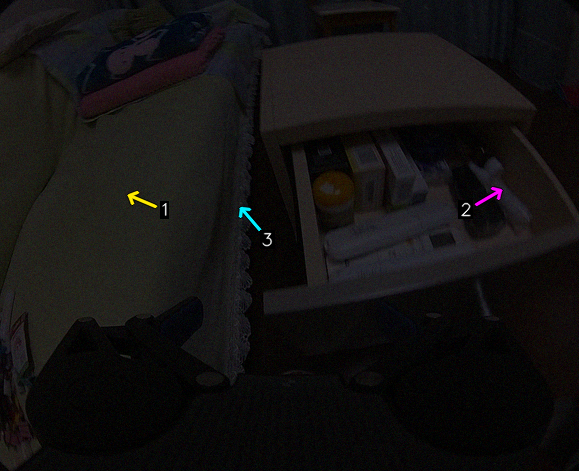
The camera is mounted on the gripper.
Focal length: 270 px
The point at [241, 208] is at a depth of 61.9 centimeters.
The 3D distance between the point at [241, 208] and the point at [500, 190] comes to 52.6 centimeters.
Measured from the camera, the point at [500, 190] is 28.5 centimeters away.
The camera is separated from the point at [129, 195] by 37.0 centimeters.
